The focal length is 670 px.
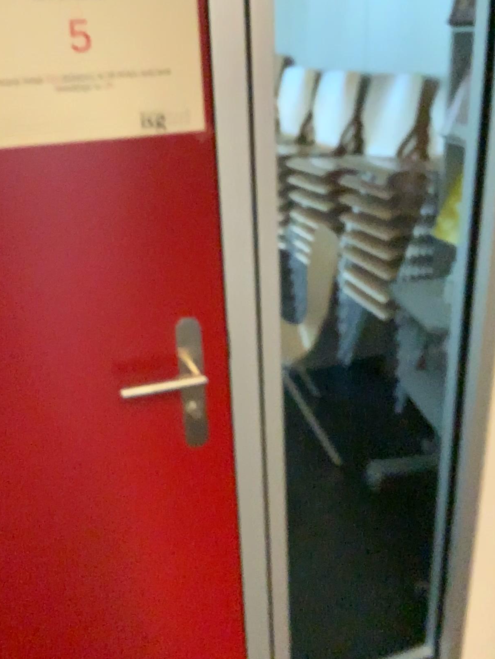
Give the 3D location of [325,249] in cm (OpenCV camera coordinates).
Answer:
(36, -37, 308)

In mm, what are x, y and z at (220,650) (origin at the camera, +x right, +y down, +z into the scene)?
(-52, 623, 1324)

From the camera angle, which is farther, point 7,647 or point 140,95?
point 7,647

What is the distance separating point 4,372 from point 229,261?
0.37m

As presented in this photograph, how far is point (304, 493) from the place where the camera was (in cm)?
244

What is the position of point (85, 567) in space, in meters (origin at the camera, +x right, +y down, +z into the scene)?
(-0.27, 0.40, 1.14)

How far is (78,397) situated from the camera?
1019 millimetres

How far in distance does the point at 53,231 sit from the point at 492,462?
1000mm

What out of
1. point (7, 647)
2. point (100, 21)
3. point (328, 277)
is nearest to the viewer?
point (100, 21)

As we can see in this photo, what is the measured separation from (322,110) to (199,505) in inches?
108

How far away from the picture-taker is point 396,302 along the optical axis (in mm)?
2676

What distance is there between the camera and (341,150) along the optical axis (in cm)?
288

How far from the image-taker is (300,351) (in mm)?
2843

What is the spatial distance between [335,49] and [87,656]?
7.46ft

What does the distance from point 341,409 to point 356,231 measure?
78 centimetres

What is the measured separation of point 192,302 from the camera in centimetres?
102

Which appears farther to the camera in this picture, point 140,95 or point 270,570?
point 270,570

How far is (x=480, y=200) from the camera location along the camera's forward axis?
127 centimetres

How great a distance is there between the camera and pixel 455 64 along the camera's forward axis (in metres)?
2.26

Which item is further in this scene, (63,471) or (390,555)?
(390,555)

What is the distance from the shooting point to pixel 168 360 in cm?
105

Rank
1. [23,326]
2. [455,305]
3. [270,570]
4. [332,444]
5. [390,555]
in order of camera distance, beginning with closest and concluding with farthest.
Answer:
1. [23,326]
2. [270,570]
3. [455,305]
4. [390,555]
5. [332,444]

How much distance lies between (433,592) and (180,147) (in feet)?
4.16
